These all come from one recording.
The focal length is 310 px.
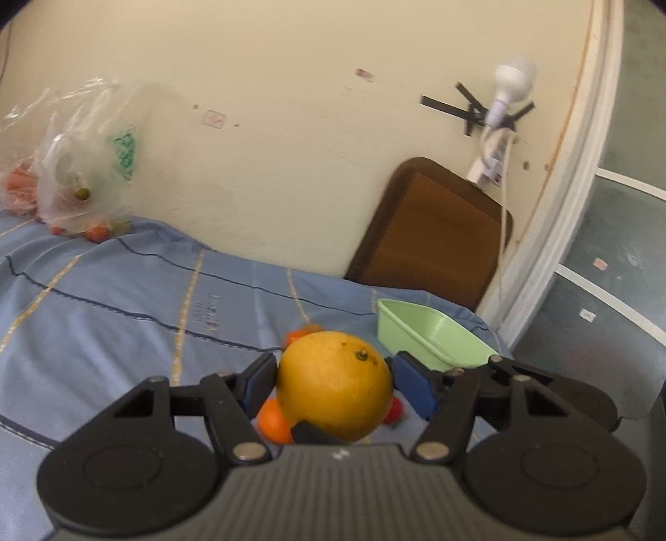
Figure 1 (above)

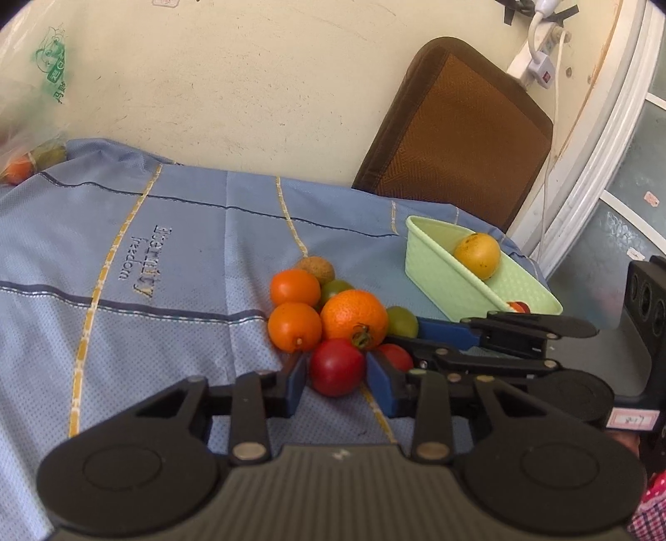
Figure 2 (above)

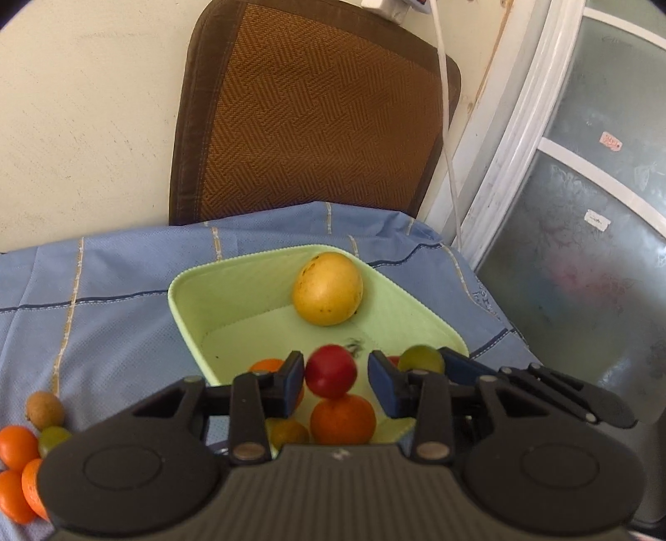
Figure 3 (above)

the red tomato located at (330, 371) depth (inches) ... 5.5
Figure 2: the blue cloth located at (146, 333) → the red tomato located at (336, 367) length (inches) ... 4.0
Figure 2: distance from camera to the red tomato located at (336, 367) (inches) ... 5.6
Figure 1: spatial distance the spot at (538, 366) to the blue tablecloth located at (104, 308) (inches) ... 31.9
